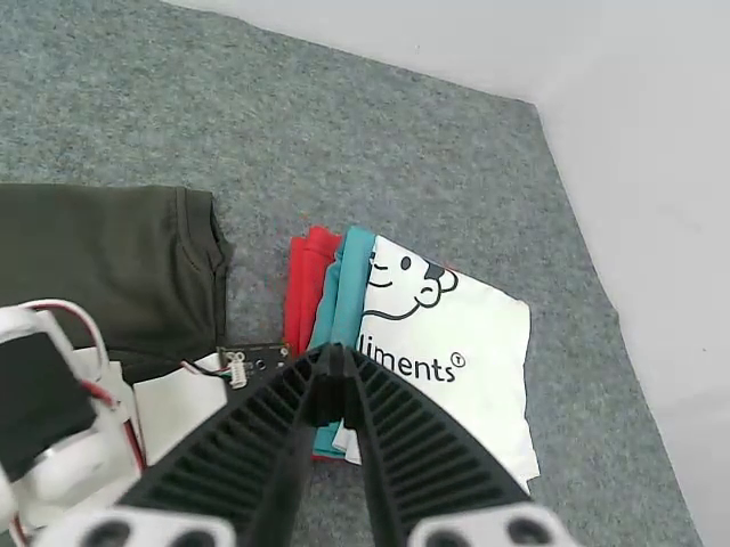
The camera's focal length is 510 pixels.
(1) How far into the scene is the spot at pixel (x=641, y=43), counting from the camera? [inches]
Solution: 20.8 in
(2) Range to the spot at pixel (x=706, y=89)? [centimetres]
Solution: 46.3 cm
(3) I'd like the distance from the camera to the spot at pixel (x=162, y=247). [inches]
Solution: 14.0 in
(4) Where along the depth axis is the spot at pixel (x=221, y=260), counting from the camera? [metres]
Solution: 0.378 m
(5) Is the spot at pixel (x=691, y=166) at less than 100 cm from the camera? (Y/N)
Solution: Y
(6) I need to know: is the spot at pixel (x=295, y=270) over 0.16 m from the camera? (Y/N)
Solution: Y
